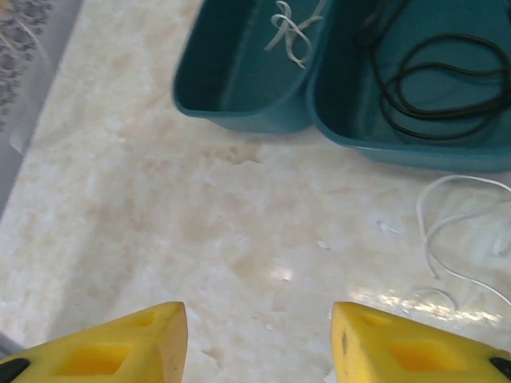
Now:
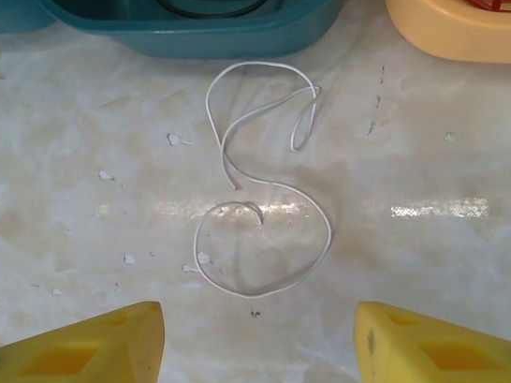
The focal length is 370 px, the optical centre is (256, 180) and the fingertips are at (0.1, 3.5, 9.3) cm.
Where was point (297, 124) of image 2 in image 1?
[501, 232]
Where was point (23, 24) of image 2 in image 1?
[285, 129]
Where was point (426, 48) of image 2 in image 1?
out of view
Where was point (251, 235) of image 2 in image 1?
[444, 321]
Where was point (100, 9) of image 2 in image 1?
[343, 124]
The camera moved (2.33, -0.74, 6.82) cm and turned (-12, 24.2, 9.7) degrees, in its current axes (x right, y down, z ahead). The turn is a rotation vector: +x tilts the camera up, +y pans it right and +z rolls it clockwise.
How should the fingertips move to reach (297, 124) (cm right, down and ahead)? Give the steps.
Match in image 1: (501, 232)
Lens distortion: small, but the shift is too small to rely on once the turn is undone
Depth ≈ 20.9 cm
Right of the camera = (x − centre x) × depth ÷ focal length = (297 − 256) × 20.9 ÷ 370 = 2.3 cm
Down from the camera = (y − centre y) × depth ÷ focal length = (124 − 180) × 20.9 ÷ 370 = -3.2 cm
Offset = (right, down, depth) − fingertips = (2.3, -3.2, 20.9) − (0.1, 3.5, 9.3) = (2.2, -6.7, 11.6) cm
Between the fingers? no
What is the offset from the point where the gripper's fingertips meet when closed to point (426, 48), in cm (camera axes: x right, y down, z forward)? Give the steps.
Match in image 1: out of view, so can't triangulate
Depth ≈ 18.3 cm
Right of the camera = (x − centre x) × depth ÷ focal length = (426 − 256) × 18.3 ÷ 370 = 8.4 cm
Down from the camera = (y − centre y) × depth ÷ focal length = (48 − 180) × 18.3 ÷ 370 = -6.5 cm
Offset = (right, down, depth) − fingertips = (8.4, -6.5, 18.3) − (0.1, 3.5, 9.3) = (8.3, -10.0, 9.0) cm
Between the fingers? no
